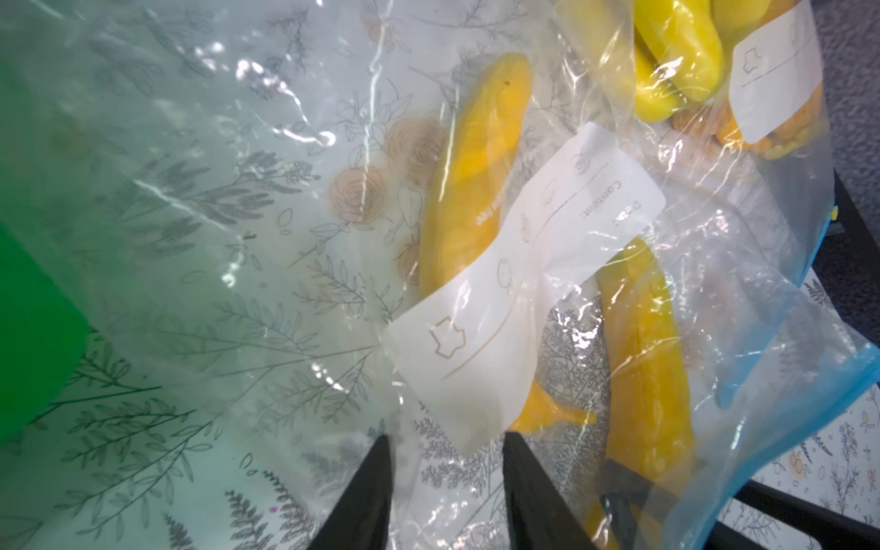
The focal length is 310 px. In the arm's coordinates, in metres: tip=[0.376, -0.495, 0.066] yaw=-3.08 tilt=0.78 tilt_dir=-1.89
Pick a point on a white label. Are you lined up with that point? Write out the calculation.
White label: pixel (777, 58)
Going straight down, the gripper lands at: (409, 420)
Gap right in the picture: about 0.182 m
Gap up in the picture: about 0.173 m
Picture right, in the arm's axes = (cos(yaw), sin(yaw)) = (cos(-3.08), sin(-3.08)) = (-0.998, -0.062)
Picture up, in the arm's axes = (-sin(yaw), cos(yaw)) = (0.062, -0.998)
Move = gap right * picture right + gap up * picture up = 0.182 * (-0.998, -0.062) + 0.173 * (0.062, -0.998) = (-0.171, -0.184) m
Target = tip + move = (0.376, -0.495) + (-0.171, -0.184) = (0.205, -0.679) m
Length of the move = sqrt((-0.171)^2 + (-0.184)^2) = 0.251 m
Lined up (within 0.02 m)? 0.251 >= 0.02, so no
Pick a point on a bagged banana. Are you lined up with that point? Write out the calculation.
Bagged banana: pixel (368, 214)
Going straight down, the gripper lands at: (409, 420)
Gap right in the picture: about -0.023 m
Gap up in the picture: about 0.087 m
Picture right, in the arm's axes = (cos(yaw), sin(yaw)) = (cos(-3.08), sin(-3.08)) = (-0.998, -0.062)
Picture up, in the arm's axes = (-sin(yaw), cos(yaw)) = (0.062, -0.998)
Move = gap right * picture right + gap up * picture up = -0.023 * (-0.998, -0.062) + 0.087 * (0.062, -0.998) = (0.028, -0.085) m
Target = tip + move = (0.376, -0.495) + (0.028, -0.085) = (0.404, -0.580) m
Length of the move = sqrt(0.028^2 + (-0.085)^2) = 0.089 m
Lined up (within 0.02 m)? 0.089 >= 0.02, so no
